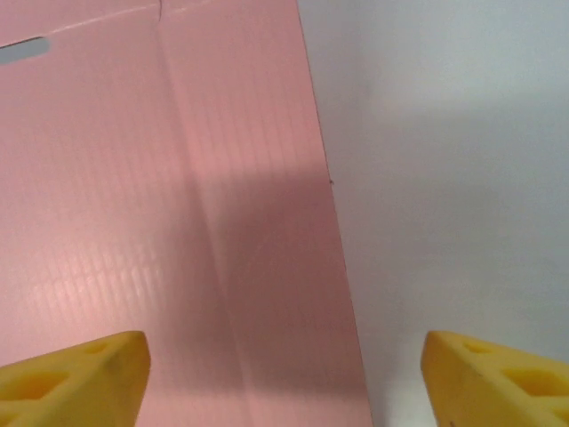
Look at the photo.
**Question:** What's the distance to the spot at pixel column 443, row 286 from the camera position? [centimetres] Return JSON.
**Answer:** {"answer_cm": 12.3}

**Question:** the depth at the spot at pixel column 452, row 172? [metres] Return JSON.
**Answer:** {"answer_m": 0.128}

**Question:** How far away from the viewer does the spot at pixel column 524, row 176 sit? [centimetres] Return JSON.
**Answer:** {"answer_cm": 11.9}

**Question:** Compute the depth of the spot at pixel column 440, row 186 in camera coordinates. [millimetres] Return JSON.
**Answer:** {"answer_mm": 129}

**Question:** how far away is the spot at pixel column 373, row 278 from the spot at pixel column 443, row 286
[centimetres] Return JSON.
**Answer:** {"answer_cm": 2.4}

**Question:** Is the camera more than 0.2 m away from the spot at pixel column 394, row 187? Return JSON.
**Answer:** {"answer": false}

